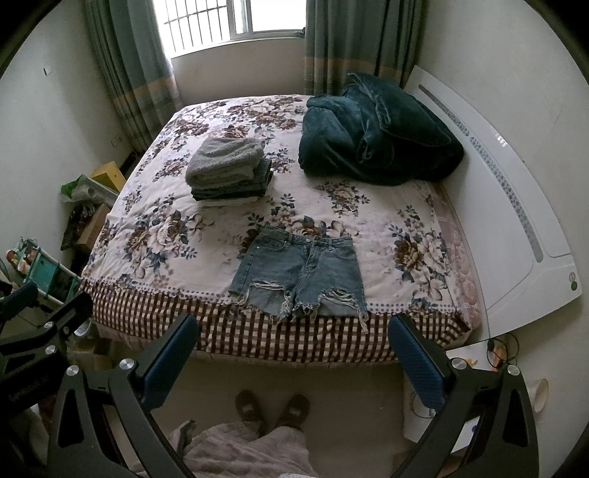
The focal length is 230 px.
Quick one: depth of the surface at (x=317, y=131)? Around 0.941 metres.
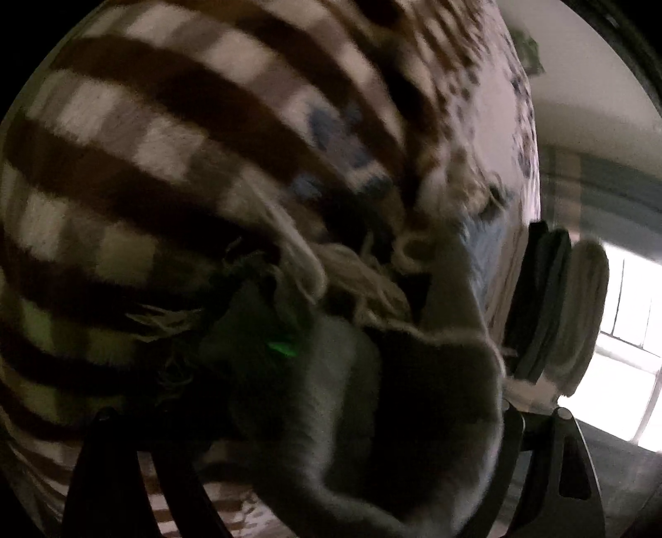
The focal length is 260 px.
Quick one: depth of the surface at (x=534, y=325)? Around 0.365 metres.
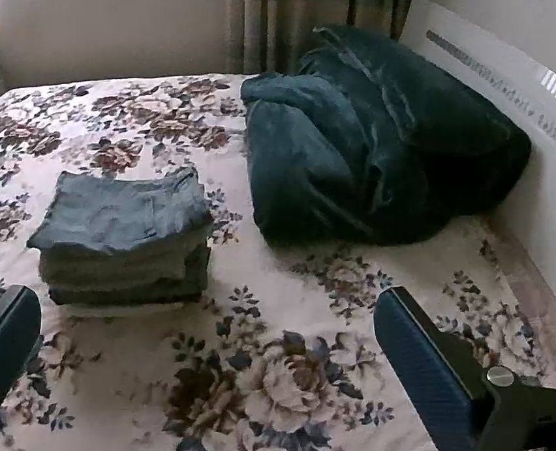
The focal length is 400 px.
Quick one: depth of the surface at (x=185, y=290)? Around 0.750 metres.
